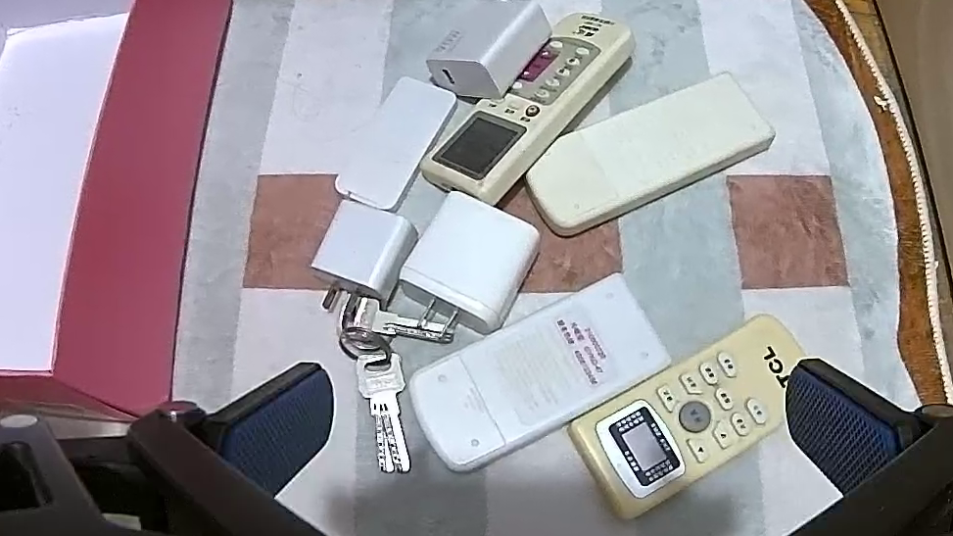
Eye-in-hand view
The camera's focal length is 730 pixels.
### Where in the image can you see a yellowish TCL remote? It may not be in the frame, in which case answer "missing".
(684,423)

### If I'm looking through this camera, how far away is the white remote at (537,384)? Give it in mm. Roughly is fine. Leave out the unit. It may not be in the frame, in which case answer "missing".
334

